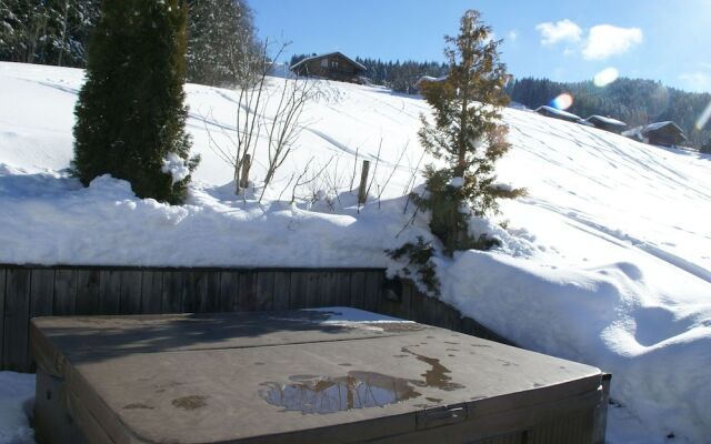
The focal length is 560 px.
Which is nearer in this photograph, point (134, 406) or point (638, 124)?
point (134, 406)

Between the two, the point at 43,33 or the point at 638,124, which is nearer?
the point at 43,33

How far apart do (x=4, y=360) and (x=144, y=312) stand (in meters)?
0.99

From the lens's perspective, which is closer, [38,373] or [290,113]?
[38,373]

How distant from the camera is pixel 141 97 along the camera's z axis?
5.01 meters

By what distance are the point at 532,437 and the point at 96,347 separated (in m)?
2.23

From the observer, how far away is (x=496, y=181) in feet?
21.8

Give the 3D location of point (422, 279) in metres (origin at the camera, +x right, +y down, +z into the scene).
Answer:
(0.68, 0.58, 5.74)

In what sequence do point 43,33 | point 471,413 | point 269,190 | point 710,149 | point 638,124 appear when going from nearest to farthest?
point 471,413 < point 269,190 < point 43,33 < point 710,149 < point 638,124

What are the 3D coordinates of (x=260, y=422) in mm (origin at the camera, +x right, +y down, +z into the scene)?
(-334, 704, 1984)

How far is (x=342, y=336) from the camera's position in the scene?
12.1 feet

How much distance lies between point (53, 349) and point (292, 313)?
205 centimetres

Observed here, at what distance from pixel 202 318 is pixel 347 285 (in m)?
1.84

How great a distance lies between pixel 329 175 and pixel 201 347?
5.51 m

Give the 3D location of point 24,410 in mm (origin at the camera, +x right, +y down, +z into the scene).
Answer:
(-2056, 1171, 3514)

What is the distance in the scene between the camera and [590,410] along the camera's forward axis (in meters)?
3.10

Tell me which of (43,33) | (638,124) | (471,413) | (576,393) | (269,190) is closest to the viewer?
(471,413)

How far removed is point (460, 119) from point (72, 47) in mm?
23496

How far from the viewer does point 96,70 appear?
500cm

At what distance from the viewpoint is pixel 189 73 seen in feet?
71.1

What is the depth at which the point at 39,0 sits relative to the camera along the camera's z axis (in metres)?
23.0

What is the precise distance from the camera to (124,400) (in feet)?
6.91

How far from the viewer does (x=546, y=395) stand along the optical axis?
2.80 metres
